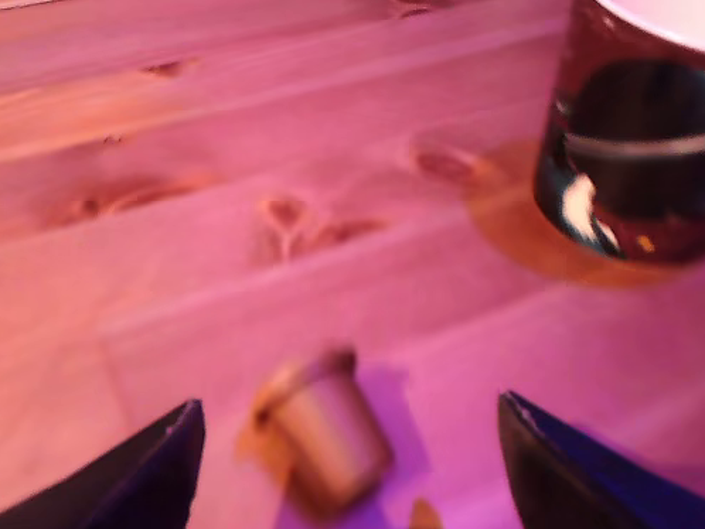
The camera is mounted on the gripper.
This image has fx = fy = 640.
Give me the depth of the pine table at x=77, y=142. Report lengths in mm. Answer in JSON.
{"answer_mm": 250}
